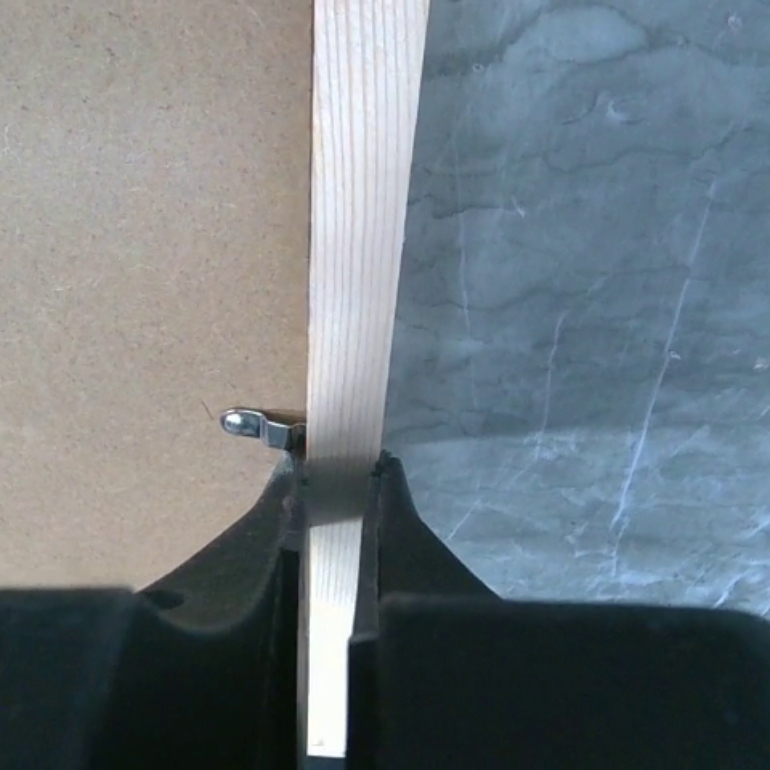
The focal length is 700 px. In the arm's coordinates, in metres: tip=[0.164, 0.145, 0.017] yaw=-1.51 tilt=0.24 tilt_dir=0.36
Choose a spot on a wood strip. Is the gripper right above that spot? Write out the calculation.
Wood strip: at (366, 31)
Where the gripper would land: (351, 431)
Offset right in the image ≈ 0.004 m
Offset up in the image ≈ 0.085 m
Image right, in the arm's axes = (cos(yaw), sin(yaw)) = (cos(-1.51), sin(-1.51)) = (0.061, -0.998)
Image up, in the arm's axes = (-sin(yaw), cos(yaw)) = (0.998, 0.061)
Move = offset right × image right + offset up × image up = 0.004 × (0.061, -0.998) + 0.085 × (0.998, 0.061) = (0.085, 0.001) m
Target = tip + move = (0.164, 0.145) + (0.085, 0.001) = (0.249, 0.146) m
Length of the move = √(0.085² + 0.001²) = 0.085 m
Lined up (within 0.02 m)? 0.085 ≥ 0.02, so no
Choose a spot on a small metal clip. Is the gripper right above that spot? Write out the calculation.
Small metal clip: at (271, 425)
Where the gripper would land: (351, 431)
Offset right in the image ≈ -0.018 m
Offset up in the image ≈ 0.001 m
Image right, in the arm's axes = (cos(yaw), sin(yaw)) = (cos(-1.51), sin(-1.51)) = (0.061, -0.998)
Image up, in the arm's axes = (-sin(yaw), cos(yaw)) = (0.998, 0.061)
Move = offset right × image right + offset up × image up = -0.018 × (0.061, -0.998) + 0.001 × (0.998, 0.061) = (0.000, 0.018) m
Target = tip + move = (0.164, 0.145) + (0.000, 0.018) = (0.164, 0.163) m
Length of the move = √(0.000² + 0.018²) = 0.018 m
Lined up (within 0.02 m)? 0.018 < 0.02, so yes
